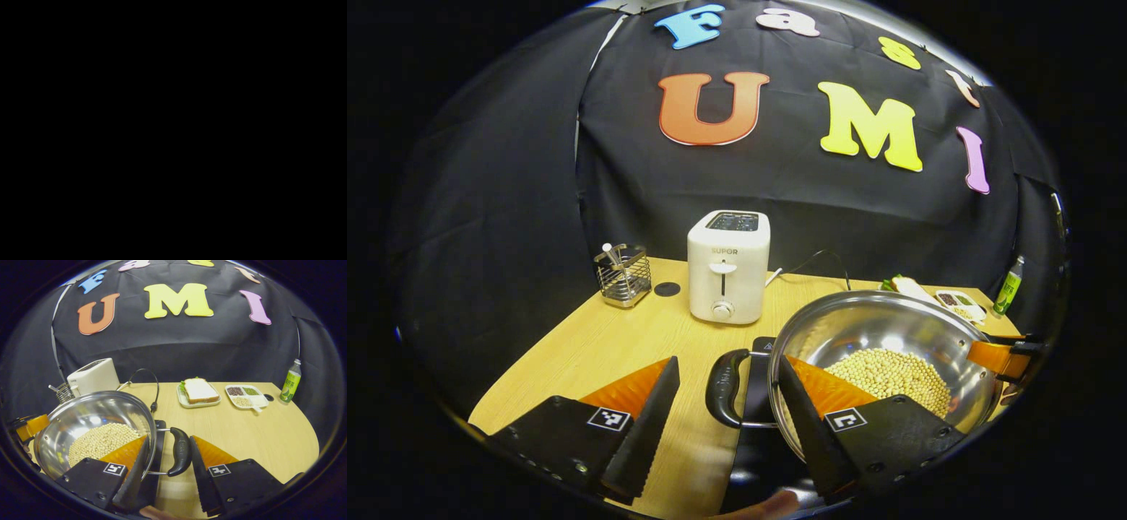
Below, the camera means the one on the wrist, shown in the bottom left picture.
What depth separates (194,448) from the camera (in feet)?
0.355

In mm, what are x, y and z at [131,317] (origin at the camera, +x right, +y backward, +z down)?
(-220, -480, -450)

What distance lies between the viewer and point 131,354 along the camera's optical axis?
1.884 ft

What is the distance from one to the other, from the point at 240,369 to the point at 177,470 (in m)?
0.681

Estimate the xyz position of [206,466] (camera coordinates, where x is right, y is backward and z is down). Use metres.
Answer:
(0.027, -0.073, 0.071)

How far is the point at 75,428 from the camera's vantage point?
18.8 centimetres

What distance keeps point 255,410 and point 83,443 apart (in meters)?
0.495

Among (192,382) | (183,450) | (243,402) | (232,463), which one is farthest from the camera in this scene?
(192,382)

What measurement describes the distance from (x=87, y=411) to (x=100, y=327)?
557 millimetres

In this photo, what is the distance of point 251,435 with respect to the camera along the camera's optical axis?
0.235 meters

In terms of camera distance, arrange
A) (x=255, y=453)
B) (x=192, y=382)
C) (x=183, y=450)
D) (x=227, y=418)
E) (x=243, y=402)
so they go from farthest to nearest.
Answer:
(x=192, y=382) → (x=243, y=402) → (x=227, y=418) → (x=255, y=453) → (x=183, y=450)

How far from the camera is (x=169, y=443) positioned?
24.6 centimetres

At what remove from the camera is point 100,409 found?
23.1cm

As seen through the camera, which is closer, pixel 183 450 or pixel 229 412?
pixel 183 450

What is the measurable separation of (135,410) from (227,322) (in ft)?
2.074

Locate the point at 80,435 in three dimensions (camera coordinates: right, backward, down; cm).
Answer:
(-21.5, -18.2, 12.0)

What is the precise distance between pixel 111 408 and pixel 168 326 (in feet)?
1.690

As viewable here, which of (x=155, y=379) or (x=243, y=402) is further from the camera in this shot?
(x=155, y=379)

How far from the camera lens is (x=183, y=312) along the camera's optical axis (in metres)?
0.473

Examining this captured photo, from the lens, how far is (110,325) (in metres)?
0.479

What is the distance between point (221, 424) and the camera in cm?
28.9

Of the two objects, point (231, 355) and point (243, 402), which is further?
point (231, 355)

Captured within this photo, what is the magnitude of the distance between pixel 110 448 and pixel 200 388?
1.154 feet
